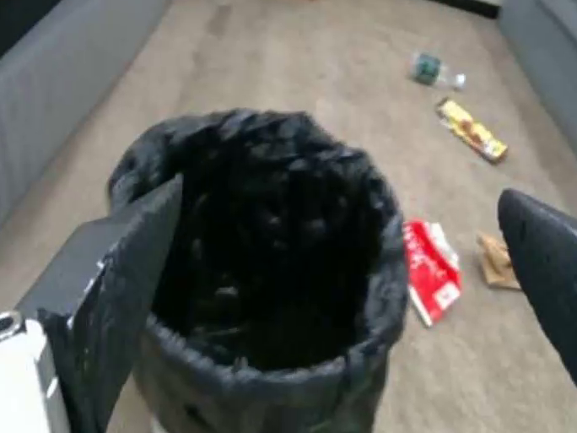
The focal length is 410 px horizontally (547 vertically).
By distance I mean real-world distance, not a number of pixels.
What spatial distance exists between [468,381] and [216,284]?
16.24 inches

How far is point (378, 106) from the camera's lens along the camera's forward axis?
3.643 ft

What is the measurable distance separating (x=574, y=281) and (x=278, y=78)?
41.02 inches

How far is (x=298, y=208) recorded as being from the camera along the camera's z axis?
1.586 ft

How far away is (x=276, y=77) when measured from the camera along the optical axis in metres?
1.10

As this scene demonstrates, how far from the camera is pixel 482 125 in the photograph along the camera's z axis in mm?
1159

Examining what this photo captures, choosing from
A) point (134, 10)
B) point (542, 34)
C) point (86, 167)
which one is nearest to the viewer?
point (86, 167)

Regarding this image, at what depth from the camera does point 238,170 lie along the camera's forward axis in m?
0.46

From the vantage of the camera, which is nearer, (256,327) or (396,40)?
(256,327)

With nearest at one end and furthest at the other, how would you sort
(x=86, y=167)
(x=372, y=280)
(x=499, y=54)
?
(x=372, y=280)
(x=86, y=167)
(x=499, y=54)

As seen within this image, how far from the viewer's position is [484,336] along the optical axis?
27.70 inches

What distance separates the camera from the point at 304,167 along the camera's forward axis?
0.46 metres

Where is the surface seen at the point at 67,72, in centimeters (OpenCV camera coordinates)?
(-38.7, -19.0, 73.4)

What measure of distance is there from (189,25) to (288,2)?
40.1cm

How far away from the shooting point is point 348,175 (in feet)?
1.43

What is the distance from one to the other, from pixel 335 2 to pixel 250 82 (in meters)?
0.62

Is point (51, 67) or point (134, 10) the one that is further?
point (134, 10)

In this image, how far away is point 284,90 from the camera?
41.97 inches

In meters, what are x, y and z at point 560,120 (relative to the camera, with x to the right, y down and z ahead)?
(0.847, -0.224, 1.228)

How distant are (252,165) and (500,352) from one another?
50.7 centimetres

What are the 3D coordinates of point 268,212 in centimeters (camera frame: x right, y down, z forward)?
(-2.3, -0.4, 49.4)

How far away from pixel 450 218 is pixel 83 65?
30.54 inches

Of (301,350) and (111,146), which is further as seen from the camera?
(111,146)
